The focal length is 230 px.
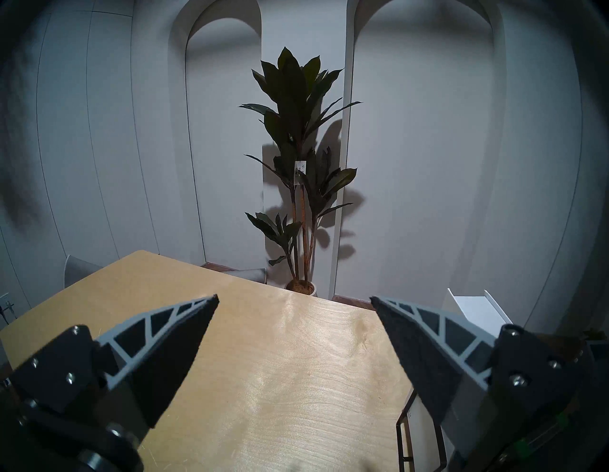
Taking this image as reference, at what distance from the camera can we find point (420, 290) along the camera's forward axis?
154.8 cm

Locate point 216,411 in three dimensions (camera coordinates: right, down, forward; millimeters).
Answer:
(-136, 291, 340)

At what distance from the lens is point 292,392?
0.38 m

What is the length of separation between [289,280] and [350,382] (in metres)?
1.32

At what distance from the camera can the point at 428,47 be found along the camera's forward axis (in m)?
1.05

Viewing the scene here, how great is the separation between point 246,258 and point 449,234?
5.206 feet

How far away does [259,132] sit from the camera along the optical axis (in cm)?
157.6

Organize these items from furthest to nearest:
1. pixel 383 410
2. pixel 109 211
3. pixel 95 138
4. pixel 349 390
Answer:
1. pixel 109 211
2. pixel 95 138
3. pixel 349 390
4. pixel 383 410

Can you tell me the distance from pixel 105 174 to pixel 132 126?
0.47m

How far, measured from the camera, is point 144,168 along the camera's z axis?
185.0 cm

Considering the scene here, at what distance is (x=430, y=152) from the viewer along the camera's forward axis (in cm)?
124.4

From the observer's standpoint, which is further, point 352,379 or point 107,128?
point 107,128

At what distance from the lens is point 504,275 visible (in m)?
1.14

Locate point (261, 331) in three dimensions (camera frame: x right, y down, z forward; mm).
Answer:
(-85, 216, 507)

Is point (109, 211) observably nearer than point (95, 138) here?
No

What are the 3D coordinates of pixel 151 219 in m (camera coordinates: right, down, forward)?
(-1.379, -0.141, 2.048)

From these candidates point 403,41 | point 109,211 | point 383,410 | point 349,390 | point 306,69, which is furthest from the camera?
point 109,211

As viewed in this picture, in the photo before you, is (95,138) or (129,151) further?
(129,151)

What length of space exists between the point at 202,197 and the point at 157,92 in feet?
2.94

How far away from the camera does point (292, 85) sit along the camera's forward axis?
3.060 feet

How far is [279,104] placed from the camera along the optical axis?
0.96 m

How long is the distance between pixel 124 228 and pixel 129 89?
45.29 inches

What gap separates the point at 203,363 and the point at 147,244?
205.1 cm
